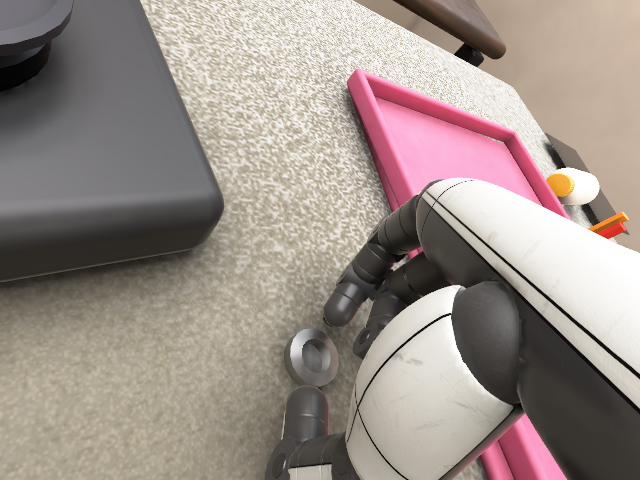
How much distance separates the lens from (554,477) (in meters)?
0.285

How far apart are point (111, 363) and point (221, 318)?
58mm

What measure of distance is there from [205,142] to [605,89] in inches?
78.59

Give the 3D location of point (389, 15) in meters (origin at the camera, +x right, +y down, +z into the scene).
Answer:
(0.439, -1.419, 2.415)

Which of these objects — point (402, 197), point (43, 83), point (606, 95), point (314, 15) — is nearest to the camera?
point (43, 83)

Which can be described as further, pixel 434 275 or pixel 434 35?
pixel 434 35

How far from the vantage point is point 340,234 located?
306 mm

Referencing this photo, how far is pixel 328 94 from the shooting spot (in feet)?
1.330

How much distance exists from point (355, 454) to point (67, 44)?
0.224m

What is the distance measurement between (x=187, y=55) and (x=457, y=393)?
1.053 ft

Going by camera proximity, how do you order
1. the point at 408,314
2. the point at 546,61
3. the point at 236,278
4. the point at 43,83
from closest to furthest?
the point at 408,314
the point at 43,83
the point at 236,278
the point at 546,61

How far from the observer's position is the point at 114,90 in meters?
0.191

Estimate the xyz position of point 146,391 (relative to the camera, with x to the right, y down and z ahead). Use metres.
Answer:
(-0.081, 0.071, 0.178)

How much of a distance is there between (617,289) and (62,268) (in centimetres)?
19.8

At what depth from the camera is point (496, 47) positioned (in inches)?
42.22

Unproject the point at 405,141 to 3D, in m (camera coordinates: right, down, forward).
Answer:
(0.095, -0.109, 0.423)

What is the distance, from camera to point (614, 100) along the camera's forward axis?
1.629 meters

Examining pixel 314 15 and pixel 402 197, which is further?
pixel 314 15

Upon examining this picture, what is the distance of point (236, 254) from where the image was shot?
24.3 cm

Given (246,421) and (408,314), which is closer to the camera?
(408,314)

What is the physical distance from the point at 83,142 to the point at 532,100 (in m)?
2.183

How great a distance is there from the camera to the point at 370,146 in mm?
389

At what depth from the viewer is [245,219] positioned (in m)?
0.261
